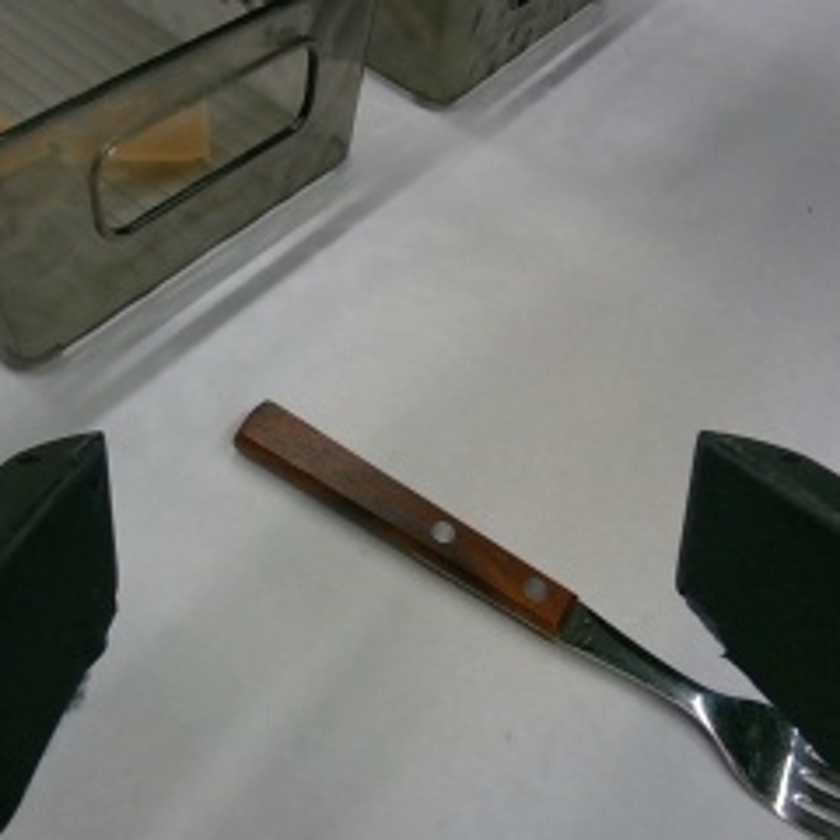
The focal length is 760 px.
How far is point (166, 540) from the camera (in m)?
0.19
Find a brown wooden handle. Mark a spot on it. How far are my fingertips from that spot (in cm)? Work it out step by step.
Where the fingertips would meet: pixel (408, 464), depth ≈ 11.2 cm
Brown wooden handle: pixel (281, 442), depth ≈ 20.2 cm
Forward = object depth − fingertip depth = 20.2 − 11.2 = 9.0 cm
Right of the fingertips ≈ -2.5 cm
Down from the fingertips ≈ 0.0 cm
Distance = √(forward² + right² + down²) = √(9.0² + (-2.5)² + 0.0²) = 9.3 cm
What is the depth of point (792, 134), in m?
0.33
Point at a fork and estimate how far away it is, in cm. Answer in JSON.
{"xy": [775, 761], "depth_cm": 17.9}
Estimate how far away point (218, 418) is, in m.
0.21
